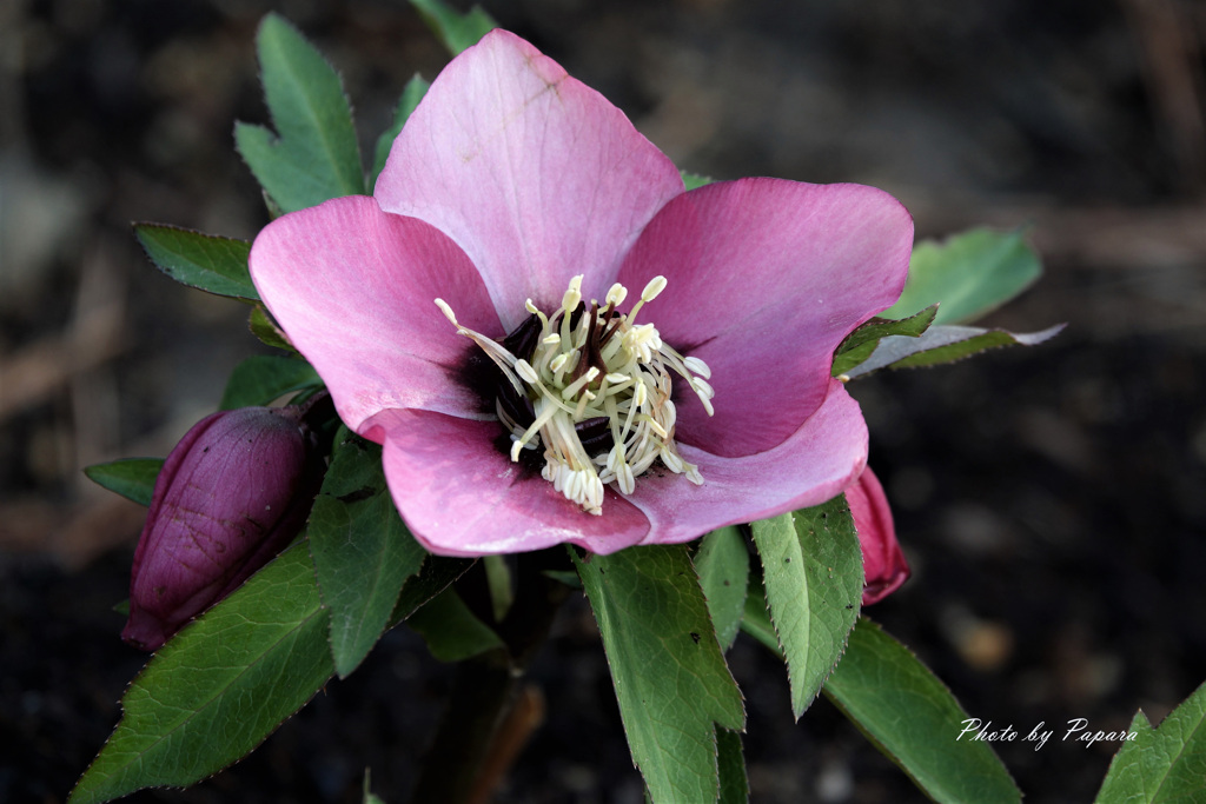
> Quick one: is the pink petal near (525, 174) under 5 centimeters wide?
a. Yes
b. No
a
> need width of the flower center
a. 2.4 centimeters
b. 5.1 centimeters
a
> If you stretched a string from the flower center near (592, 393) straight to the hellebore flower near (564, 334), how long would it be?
0.7 centimeters.
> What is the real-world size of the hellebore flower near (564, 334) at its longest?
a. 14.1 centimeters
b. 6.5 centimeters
b
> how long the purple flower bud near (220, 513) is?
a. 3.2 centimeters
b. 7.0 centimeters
a
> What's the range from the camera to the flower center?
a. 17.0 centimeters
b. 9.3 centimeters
a
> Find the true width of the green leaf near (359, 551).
1.1 centimeters.
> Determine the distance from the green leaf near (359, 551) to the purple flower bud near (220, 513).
1.7 centimeters.
